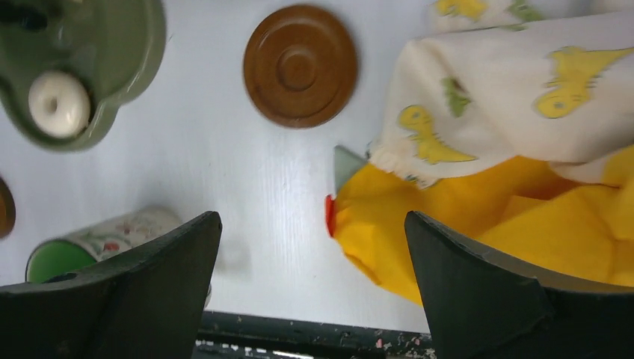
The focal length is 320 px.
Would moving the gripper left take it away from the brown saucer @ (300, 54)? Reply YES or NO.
NO
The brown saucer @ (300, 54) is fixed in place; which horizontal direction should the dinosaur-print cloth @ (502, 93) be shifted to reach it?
left
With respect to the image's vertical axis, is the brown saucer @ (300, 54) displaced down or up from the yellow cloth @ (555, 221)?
up
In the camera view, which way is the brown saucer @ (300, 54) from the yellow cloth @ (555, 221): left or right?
left
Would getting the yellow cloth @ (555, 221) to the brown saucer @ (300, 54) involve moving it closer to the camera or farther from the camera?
farther
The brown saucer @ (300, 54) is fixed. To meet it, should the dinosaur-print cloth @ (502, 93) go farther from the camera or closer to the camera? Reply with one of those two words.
farther
